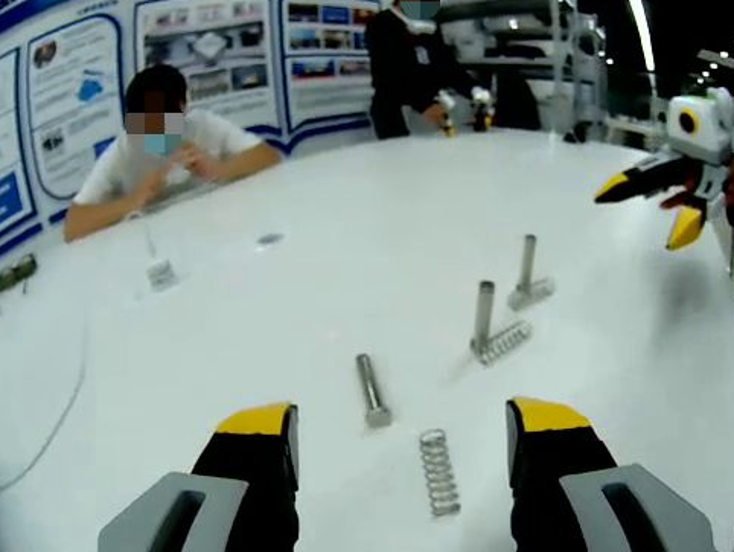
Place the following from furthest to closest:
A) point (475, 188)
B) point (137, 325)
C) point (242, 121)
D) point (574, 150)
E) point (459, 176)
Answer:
point (242, 121), point (574, 150), point (459, 176), point (475, 188), point (137, 325)

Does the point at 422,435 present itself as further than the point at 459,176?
No

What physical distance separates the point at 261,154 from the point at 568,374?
0.988 metres

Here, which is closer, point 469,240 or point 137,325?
point 137,325

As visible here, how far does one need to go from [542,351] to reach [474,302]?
3.25 inches

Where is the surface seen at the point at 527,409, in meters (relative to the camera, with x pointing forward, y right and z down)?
(0.092, 0.052, 0.046)

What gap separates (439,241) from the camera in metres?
0.401

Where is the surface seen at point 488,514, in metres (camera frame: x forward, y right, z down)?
(0.127, 0.059, 0.127)

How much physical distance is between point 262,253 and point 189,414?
0.256 metres

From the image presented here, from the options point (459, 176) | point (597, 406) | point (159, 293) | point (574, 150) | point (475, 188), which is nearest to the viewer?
point (597, 406)

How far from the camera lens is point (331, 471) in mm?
164

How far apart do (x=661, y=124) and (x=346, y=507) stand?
594.0 centimetres

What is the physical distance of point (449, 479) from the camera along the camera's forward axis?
151 millimetres

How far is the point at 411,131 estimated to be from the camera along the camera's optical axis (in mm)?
1397

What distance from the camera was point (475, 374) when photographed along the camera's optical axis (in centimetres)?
21.5

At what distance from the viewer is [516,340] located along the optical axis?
0.231 meters

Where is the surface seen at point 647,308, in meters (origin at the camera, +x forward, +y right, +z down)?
(0.229, 0.275, 0.039)

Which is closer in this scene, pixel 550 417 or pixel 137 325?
pixel 550 417

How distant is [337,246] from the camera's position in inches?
16.35

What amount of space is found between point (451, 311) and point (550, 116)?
7.611 ft

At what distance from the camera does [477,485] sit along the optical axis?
0.473 feet

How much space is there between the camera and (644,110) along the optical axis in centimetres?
320.4

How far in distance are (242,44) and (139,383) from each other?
2165mm
